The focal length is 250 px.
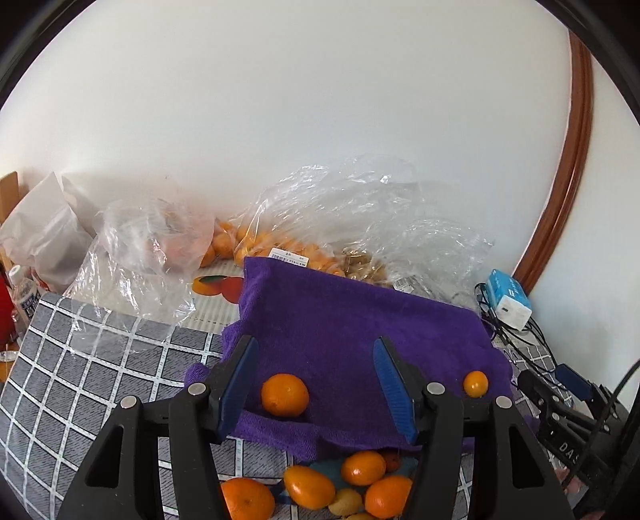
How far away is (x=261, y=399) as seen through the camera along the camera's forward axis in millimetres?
180

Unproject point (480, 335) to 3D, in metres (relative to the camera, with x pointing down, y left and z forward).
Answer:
(0.086, -0.244, 0.300)

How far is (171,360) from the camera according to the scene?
0.652 feet

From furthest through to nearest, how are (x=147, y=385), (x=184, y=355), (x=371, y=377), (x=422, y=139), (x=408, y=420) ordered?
1. (x=422, y=139)
2. (x=371, y=377)
3. (x=184, y=355)
4. (x=147, y=385)
5. (x=408, y=420)

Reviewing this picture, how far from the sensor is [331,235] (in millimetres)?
381

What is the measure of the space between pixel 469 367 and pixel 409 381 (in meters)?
0.28

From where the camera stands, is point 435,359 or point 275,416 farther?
point 435,359

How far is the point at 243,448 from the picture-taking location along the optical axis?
0.521 feet

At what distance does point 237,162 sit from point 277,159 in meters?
0.07

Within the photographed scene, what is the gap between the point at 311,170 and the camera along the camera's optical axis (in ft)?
1.06

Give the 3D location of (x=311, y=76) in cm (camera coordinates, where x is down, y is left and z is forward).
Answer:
(-31.0, 0.8, 28.4)

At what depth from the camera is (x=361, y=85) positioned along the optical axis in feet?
0.97

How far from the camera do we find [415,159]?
0.37 metres

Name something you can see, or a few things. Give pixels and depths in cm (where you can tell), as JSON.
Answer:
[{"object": "plastic bags", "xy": [320, 224], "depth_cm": 37.4}, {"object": "checked tablecloth", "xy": [80, 380]}, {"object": "purple towel", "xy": [360, 320], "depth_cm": 31.2}]

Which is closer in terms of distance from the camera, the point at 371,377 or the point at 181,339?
the point at 181,339

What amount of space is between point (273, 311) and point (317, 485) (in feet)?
0.61

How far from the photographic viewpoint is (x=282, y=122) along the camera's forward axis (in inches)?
12.85

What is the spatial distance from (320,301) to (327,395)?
0.13 m
